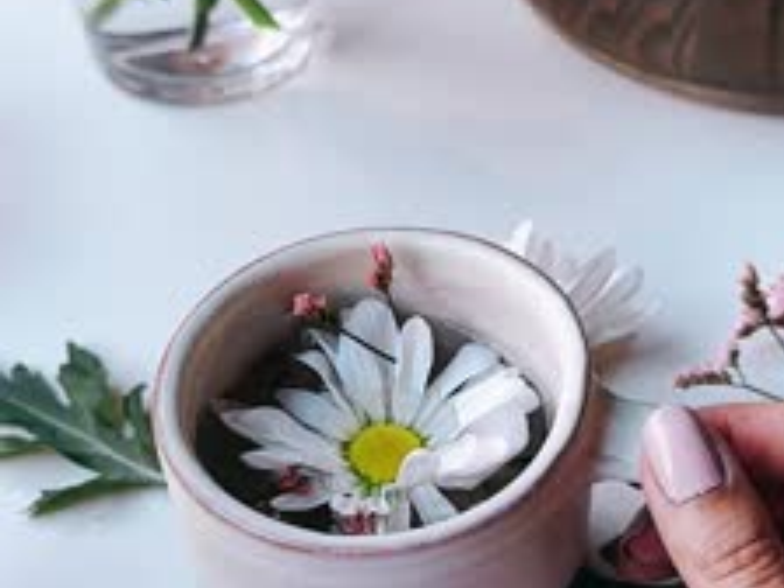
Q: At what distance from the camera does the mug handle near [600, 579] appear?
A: About 0.543 meters
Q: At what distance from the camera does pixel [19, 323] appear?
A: About 0.621 meters
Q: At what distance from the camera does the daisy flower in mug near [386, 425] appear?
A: About 0.521 meters
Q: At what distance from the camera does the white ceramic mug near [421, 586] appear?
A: About 0.478 meters
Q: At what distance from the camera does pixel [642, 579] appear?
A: About 0.542 meters
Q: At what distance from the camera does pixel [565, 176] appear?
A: About 0.654 meters
